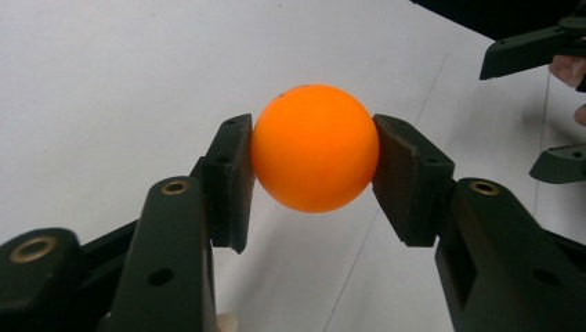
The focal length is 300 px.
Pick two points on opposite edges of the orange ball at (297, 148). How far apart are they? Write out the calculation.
Actual size: about 4.1 cm
Endpoints: (250, 148), (377, 148)
Size in the image = 377 - 250 = 127 px
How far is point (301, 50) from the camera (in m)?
0.238
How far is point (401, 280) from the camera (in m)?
0.157
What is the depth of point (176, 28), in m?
0.223
